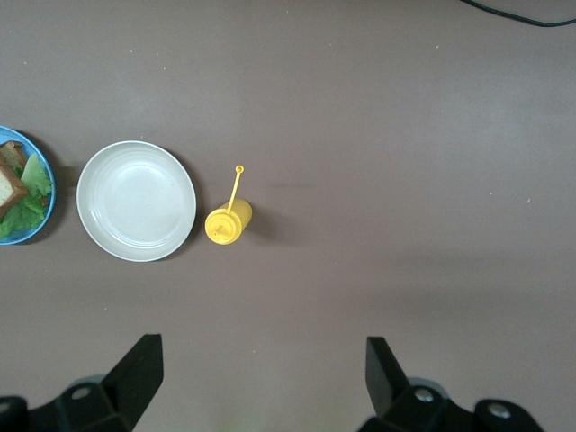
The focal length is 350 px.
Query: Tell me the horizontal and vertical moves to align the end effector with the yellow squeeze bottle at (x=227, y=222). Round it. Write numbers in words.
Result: left six centimetres; up two centimetres
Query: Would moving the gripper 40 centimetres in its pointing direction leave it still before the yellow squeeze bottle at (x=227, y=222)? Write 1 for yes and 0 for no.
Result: 0
